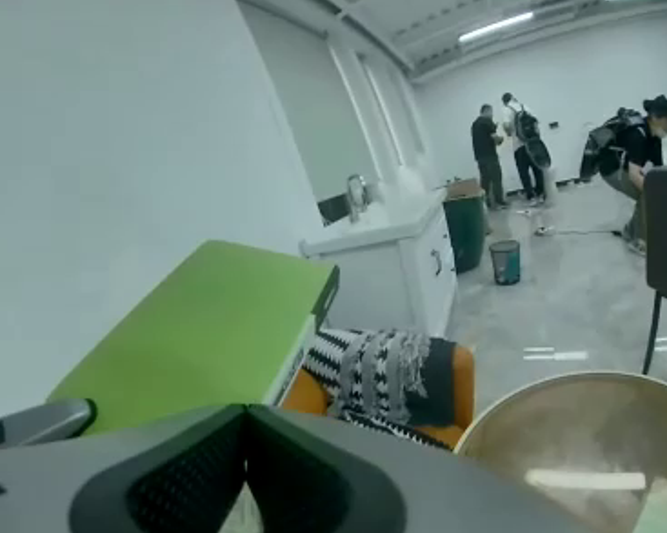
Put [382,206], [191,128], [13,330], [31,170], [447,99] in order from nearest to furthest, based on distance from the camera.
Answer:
[13,330] < [31,170] < [191,128] < [382,206] < [447,99]

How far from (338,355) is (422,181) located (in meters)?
3.371

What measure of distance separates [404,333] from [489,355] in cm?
90.6

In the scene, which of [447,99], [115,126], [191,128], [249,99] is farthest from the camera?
[447,99]

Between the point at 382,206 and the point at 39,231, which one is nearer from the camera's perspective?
the point at 39,231

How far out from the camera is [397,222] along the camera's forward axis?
1.074 m

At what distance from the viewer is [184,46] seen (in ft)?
2.654

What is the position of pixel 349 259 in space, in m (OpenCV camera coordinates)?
(0.068, -0.030, 1.157)

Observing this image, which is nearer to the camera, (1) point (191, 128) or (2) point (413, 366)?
(2) point (413, 366)

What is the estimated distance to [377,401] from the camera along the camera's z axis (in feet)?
2.396

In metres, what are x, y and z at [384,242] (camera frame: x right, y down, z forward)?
(0.193, -0.089, 1.068)

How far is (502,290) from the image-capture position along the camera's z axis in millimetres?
1929

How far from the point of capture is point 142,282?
24.39 inches

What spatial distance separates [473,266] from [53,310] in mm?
2746

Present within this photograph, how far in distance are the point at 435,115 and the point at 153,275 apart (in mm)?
5048

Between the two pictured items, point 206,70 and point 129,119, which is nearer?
point 129,119

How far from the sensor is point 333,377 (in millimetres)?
778

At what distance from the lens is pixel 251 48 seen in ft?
3.774

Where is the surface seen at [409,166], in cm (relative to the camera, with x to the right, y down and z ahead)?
(96.2, -120.1, 335.1)

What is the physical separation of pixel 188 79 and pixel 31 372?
1.091m

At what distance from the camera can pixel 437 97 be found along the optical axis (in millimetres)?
4303

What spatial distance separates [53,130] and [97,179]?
190mm

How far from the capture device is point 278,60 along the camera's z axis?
160.6 cm
